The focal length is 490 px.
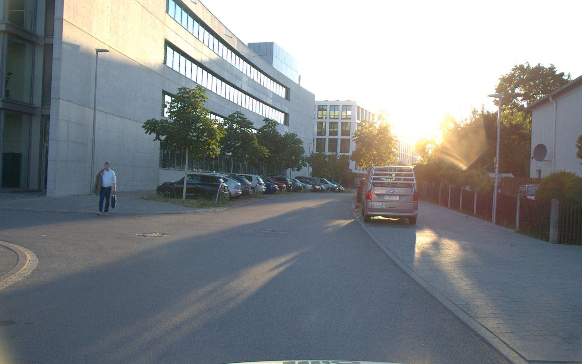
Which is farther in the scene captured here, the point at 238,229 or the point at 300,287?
the point at 238,229

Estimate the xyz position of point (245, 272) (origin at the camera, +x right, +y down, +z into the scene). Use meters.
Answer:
(-0.82, 1.46, 8.03)

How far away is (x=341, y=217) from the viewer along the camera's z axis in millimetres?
19400

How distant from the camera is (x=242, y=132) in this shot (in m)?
33.6

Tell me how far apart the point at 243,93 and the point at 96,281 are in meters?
49.2

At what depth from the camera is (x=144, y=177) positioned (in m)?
31.9

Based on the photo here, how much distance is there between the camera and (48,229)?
13113 mm

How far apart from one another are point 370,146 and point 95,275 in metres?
16.8

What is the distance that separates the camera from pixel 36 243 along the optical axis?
10.7m

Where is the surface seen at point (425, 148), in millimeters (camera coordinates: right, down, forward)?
(9291, -2067, 34975)

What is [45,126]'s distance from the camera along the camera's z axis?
83.1 feet

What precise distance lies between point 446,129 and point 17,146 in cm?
2800

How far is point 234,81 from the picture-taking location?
50.4m

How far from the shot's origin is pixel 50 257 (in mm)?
9107

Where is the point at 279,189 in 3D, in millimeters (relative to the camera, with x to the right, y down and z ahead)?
(-1385, 850, 41972)

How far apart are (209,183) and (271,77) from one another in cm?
3925

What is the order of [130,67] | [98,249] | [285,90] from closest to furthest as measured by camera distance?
[98,249] → [130,67] → [285,90]

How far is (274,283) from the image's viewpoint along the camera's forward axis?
725cm

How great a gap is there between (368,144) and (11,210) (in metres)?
14.3

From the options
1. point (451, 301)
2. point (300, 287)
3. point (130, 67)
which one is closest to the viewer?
point (451, 301)

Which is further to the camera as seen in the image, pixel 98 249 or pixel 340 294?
pixel 98 249

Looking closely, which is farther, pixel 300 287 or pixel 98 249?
pixel 98 249

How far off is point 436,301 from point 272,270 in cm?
287
